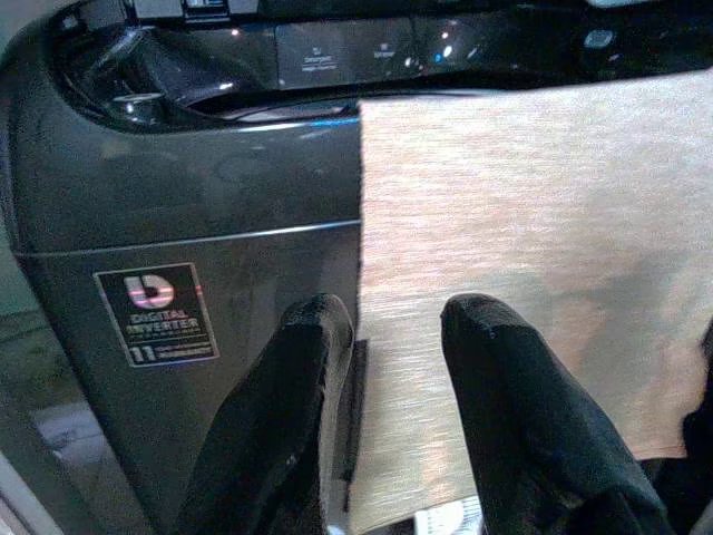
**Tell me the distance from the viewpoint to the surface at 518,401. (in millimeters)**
63mm

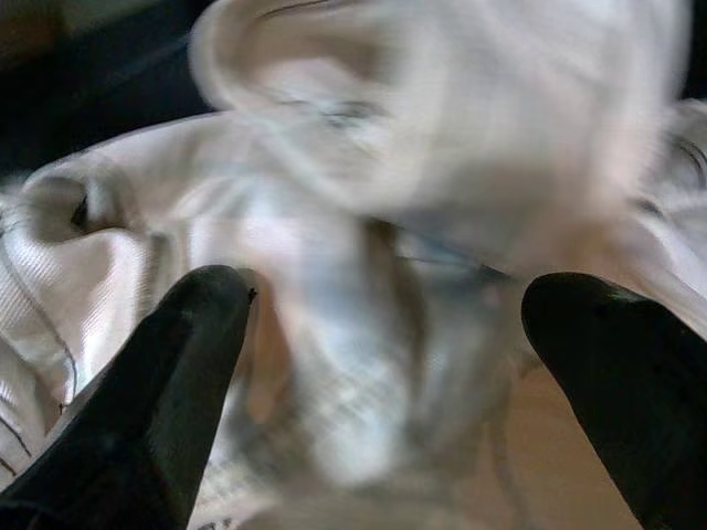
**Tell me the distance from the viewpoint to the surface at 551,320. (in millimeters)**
91mm

